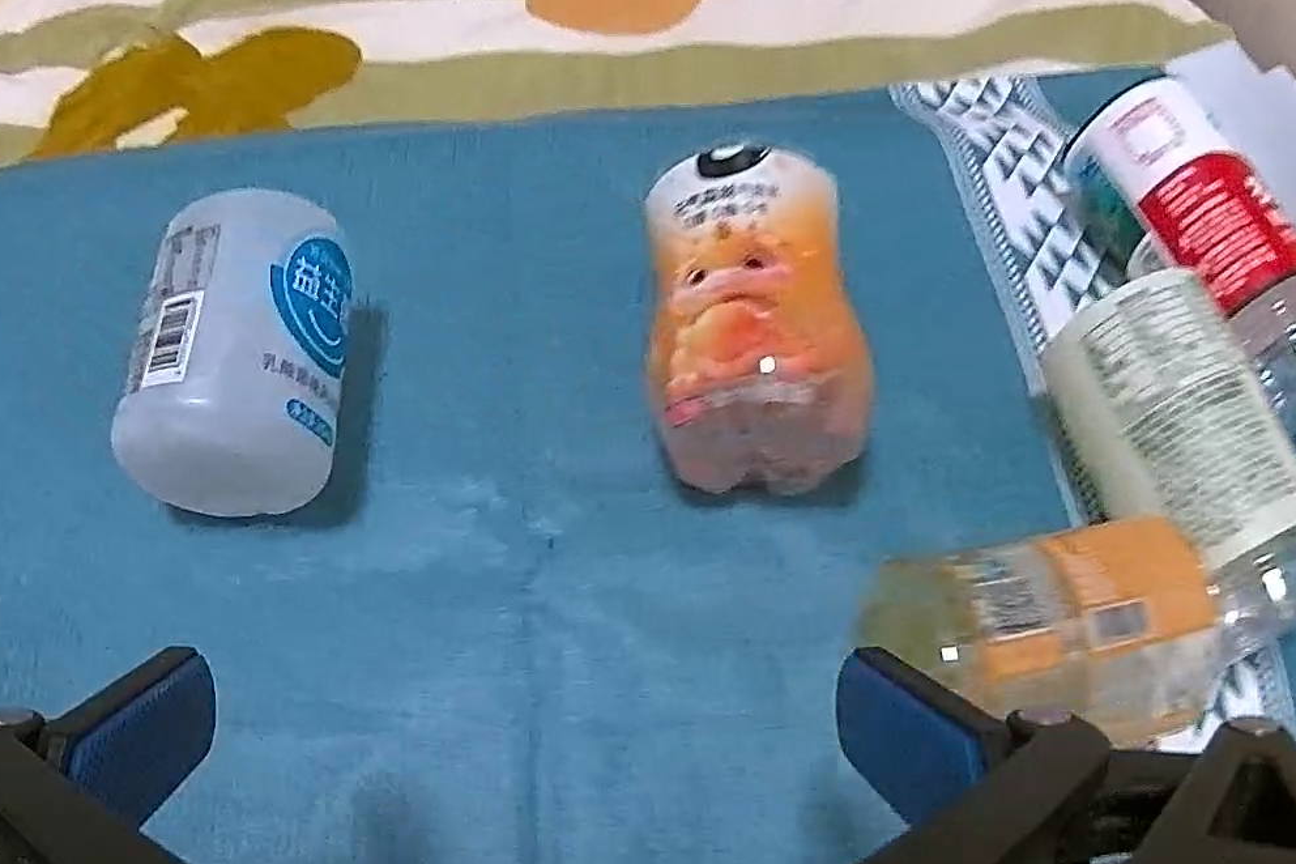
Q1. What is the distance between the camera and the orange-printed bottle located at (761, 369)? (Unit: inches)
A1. 8.6in

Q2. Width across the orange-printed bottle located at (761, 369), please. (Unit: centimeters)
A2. 5.0cm

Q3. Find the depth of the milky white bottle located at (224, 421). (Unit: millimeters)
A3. 225mm

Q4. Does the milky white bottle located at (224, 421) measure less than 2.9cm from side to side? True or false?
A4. false

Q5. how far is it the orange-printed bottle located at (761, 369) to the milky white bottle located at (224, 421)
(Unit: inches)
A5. 5.0in

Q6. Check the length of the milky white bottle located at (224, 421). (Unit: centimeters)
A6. 8.8cm

